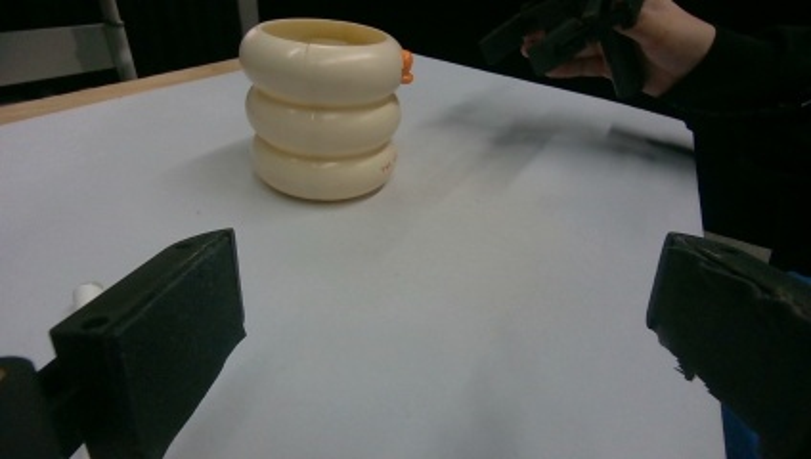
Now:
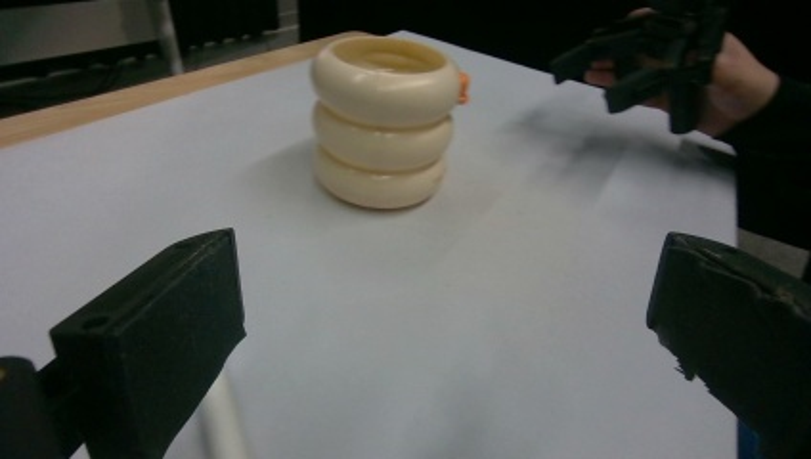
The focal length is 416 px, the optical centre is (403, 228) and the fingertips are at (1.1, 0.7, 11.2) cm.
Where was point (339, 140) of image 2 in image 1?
[277, 126]
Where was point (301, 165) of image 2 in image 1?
[239, 161]
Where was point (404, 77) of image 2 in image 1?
[342, 50]
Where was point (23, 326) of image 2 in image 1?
out of view
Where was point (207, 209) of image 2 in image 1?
[130, 208]
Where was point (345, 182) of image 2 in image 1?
[285, 173]
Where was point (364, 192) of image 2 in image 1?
[306, 182]
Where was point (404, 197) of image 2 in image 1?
[350, 187]
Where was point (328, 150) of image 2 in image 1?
[265, 139]
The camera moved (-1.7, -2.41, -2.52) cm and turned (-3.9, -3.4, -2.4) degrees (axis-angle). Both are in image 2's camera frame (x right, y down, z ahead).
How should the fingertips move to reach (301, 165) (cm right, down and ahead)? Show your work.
Match in image 1: (239, 161)
Lens distortion: small
Corrected for the turn = (239, 161) rotated by (3.9, 3.4, 2.4) degrees = (268, 127)
Parallax in y = 127 - 165 = -38 px
Pixels from centre = 127 - 228 = -101 px
Depth = (focal length * move down - pixels from centre * move ahead) / parallax = (416 * (-2.41) - (-101) * (-2.52)) / (-38) = (-1002.56 - 254.52) / (-38) = -1257.08 / (-38) = 33.1 cm
Right of the camera = (x - centre x) * depth / focal length = (301 - 403) * 33.1 / 416 = -8.1 cm
Down from the camera = (y - centre y) * depth / focal length = (165 - 228) * 33.1 / 416 = -5.0 cm
From the fingertips = (right, down, depth) - fingertips = (-8.1, -5.0, 33.1) - (1.1, 0.7, 11.2) = (-9.2, -5.7, 21.9) cm
Would closing now pinch that exact spot? no
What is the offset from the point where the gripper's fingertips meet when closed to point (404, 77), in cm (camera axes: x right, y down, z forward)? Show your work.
Match in image 1: (342, 50)
Lens distortion: small
Corrected for the turn = (342, 50) rotated by (3.9, 3.4, 2.4) degrees = (374, 15)
Parallax in y = 15 - 77 = -62 px
Pixels from centre = 15 - 228 = -213 px
Depth = (focal length * move down - pixels from centre * move ahead) / parallax = (416 * (-2.41) - (-213) * (-2.52)) / (-62) = (-1002.56 - 536.76) / (-62) = -1539.32 / (-62) = 24.8 cm
Right of the camera = (x - centre x) * depth / focal length = (404 - 403) * 24.8 / 416 = 0.1 cm
Down from the camera = (y - centre y) * depth / focal length = (77 - 228) * 24.8 / 416 = -9.0 cm
From the fingertips = (right, down, depth) - fingertips = (0.1, -9.0, 24.8) - (1.1, 0.7, 11.2) = (-1.0, -9.7, 13.6) cm
Would closing now pinch that exact spot? no
